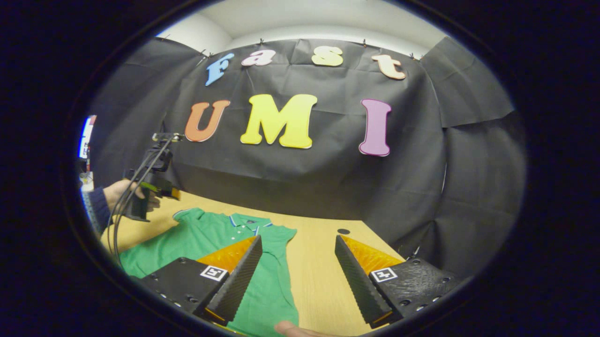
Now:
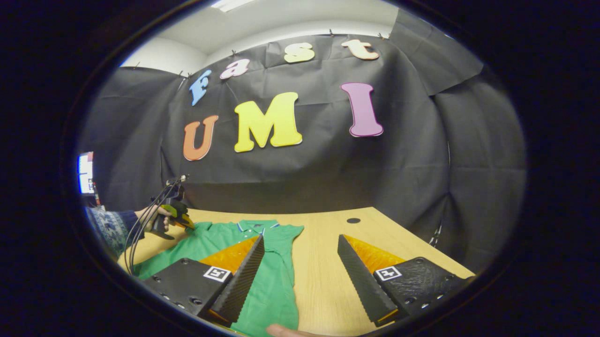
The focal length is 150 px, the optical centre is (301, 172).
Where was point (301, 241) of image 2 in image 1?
[295, 244]
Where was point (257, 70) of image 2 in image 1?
[281, 65]
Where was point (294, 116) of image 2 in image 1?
[309, 120]
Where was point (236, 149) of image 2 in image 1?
[242, 139]
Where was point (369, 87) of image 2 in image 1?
[388, 107]
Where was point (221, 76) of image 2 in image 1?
[243, 62]
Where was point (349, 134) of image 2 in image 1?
[358, 150]
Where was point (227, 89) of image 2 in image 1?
[246, 77]
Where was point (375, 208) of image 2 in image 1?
[363, 223]
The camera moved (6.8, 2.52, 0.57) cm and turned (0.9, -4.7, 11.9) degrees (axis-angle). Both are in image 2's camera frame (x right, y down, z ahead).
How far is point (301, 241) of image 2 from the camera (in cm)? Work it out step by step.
In image 1: (295, 244)
Lens distortion: too large to triangulate
Estimated depth ≈ 42.1 cm
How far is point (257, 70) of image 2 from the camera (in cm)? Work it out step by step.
In image 1: (281, 65)
Lens distortion: too large to triangulate
Estimated depth ≈ 74.0 cm
